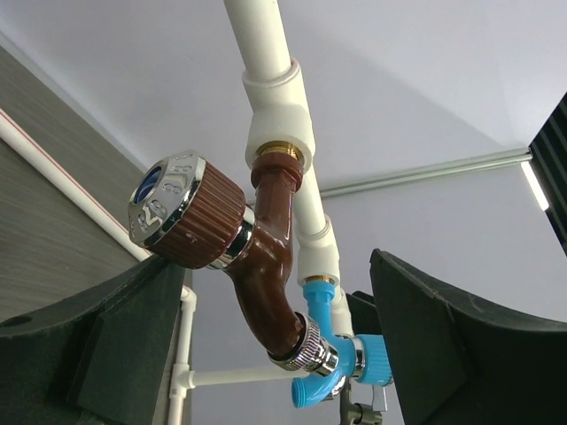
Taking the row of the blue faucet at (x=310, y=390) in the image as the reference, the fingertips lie above it.
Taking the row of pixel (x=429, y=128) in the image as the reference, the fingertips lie below it.
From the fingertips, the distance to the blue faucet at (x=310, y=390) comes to 135 mm.
